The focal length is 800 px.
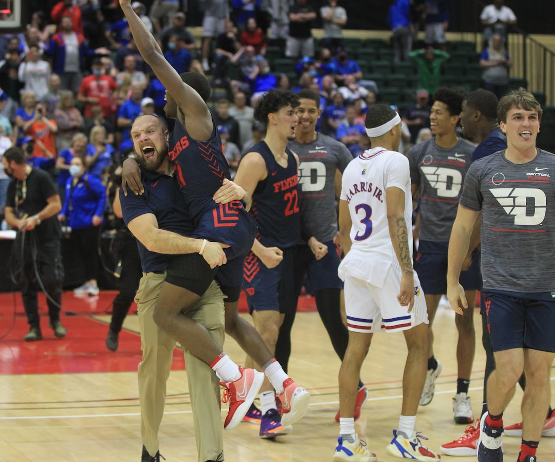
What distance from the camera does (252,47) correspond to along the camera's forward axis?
16.7 m

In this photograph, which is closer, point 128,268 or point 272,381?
point 272,381

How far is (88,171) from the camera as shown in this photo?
12.3m

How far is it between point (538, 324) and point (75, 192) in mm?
8911

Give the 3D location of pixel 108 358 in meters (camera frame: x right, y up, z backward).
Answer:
(-1.69, -1.27, -8.02)

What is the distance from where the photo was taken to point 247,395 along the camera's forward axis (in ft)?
14.2

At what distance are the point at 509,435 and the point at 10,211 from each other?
5906 mm

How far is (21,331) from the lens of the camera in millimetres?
9500

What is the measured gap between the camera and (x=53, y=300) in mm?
9000

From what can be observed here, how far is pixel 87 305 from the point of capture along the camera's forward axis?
11484 mm

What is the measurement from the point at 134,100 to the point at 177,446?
9.99 meters

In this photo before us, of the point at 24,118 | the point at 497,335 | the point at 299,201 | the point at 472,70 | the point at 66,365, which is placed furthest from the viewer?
the point at 472,70

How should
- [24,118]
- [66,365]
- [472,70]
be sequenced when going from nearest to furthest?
[66,365], [24,118], [472,70]

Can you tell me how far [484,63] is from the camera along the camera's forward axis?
17.7 metres

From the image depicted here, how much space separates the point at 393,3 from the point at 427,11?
3.02ft

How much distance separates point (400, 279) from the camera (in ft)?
16.2

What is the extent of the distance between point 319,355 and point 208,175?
14.2ft

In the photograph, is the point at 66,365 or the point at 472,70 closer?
the point at 66,365

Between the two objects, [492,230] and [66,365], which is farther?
[66,365]

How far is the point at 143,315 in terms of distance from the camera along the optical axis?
4492 millimetres

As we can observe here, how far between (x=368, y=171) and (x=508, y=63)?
13881 millimetres

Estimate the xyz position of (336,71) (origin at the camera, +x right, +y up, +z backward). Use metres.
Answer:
(1.28, 3.46, -17.47)

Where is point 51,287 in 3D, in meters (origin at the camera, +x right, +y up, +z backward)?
(-2.53, -0.63, -9.01)
